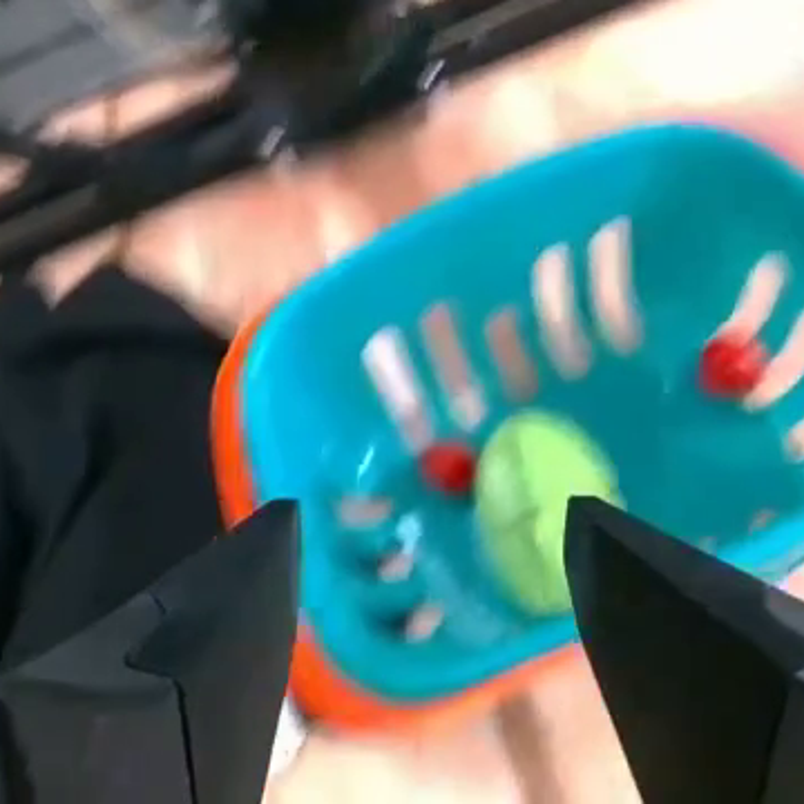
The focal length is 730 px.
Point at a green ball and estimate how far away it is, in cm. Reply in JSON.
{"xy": [546, 465], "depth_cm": 27.3}
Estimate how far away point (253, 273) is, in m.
0.426
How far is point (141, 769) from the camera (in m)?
0.053
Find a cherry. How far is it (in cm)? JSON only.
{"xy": [733, 356], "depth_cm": 29.8}
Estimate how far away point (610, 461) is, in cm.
30.7
